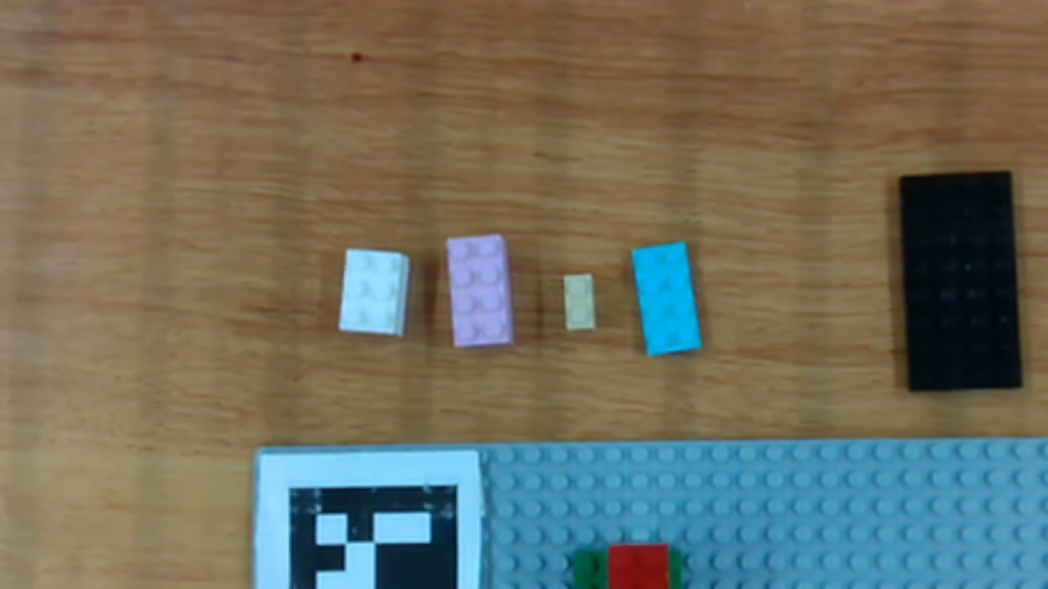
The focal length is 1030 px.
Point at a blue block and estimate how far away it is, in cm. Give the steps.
Pixel: (661, 262)
Edge pixels: (658, 245), (675, 351)
Size in pixels = √((675 − 658)² + (351 − 245)²) = 107 px
Actual size ≈ 3.2 cm
Distance from the camera = focal length × actual size ÷ size in pixels = 1030 × 3.2 ÷ 107 = 30.8 cm
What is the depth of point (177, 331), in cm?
31.8
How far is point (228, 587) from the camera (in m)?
0.313
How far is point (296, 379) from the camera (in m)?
0.316
